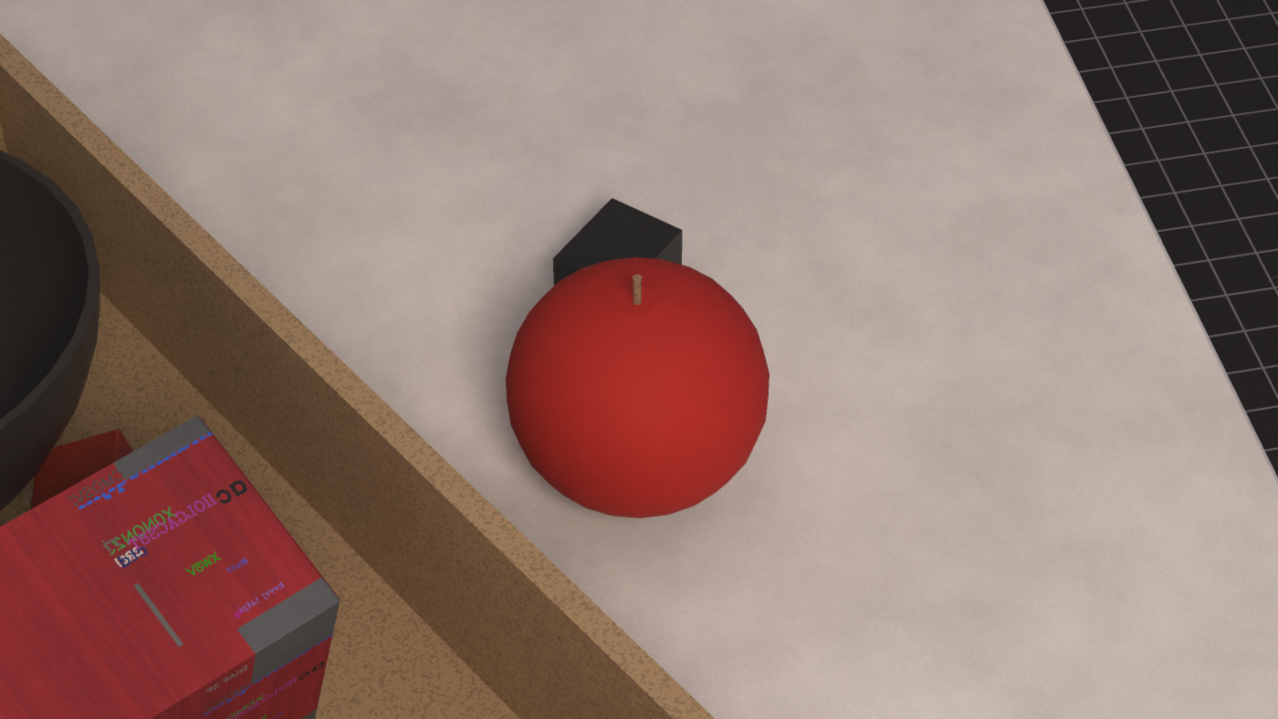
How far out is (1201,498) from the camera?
2.755 feet

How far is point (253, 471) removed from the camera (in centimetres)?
84.5

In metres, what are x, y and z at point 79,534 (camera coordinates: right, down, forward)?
(-0.143, 0.045, 0.692)

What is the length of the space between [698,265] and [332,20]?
0.18 m

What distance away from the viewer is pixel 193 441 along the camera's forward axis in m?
0.71

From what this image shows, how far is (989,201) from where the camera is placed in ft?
3.06

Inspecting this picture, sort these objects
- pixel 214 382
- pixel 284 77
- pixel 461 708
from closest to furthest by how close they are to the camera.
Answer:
pixel 461 708 → pixel 214 382 → pixel 284 77

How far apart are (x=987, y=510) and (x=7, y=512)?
302 millimetres

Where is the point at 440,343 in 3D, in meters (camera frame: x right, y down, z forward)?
(-0.065, -0.005, 0.886)

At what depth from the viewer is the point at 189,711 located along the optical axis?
68.5 centimetres

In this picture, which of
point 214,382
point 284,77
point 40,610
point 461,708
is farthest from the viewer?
point 284,77

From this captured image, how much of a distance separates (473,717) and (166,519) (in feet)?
0.41

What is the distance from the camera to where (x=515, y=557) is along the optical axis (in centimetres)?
72.8

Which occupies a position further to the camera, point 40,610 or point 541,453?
point 541,453

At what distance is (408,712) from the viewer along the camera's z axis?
2.563 feet

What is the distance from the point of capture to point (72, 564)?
687mm

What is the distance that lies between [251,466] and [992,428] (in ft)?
0.77

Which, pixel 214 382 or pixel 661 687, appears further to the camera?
pixel 214 382

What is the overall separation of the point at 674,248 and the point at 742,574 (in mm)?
128

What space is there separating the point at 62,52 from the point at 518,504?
0.28m

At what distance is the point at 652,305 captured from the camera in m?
0.80

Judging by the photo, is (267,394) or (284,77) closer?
(267,394)

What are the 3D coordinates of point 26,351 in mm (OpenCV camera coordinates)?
(-181, -2, 800)
